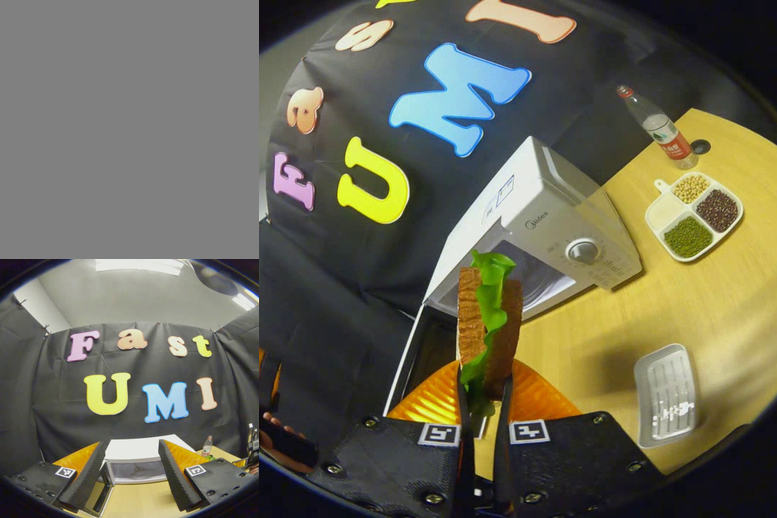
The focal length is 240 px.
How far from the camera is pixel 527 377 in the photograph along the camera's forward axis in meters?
0.105

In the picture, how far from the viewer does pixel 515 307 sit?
4.52 inches

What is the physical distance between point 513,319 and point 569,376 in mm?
333

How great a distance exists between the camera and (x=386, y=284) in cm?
84.2

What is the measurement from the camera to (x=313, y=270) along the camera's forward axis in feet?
2.414

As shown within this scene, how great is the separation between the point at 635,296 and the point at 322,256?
114.9 centimetres

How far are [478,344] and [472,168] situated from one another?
0.563 m

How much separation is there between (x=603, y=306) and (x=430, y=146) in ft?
1.943

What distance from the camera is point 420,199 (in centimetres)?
62.7

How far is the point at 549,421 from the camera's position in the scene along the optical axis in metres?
0.063

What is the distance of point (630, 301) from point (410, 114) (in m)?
0.694

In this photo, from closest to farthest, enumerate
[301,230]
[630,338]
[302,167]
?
1. [630,338]
2. [302,167]
3. [301,230]

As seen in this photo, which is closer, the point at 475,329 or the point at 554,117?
the point at 475,329

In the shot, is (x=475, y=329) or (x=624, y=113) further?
(x=624, y=113)

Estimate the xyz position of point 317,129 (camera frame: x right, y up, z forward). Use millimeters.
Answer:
(-639, 516, 421)

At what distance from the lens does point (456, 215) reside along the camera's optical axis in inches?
25.92

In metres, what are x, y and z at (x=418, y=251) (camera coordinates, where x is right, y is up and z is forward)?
(-0.352, 0.032, 0.761)

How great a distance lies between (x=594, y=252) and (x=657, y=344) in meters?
0.182

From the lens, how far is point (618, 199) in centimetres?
49.7

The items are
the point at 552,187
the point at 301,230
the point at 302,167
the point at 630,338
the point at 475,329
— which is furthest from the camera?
the point at 301,230

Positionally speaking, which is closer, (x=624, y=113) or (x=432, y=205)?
(x=624, y=113)

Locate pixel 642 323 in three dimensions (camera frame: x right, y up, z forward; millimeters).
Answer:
(199, -109, 307)

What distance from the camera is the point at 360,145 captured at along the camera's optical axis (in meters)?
0.490
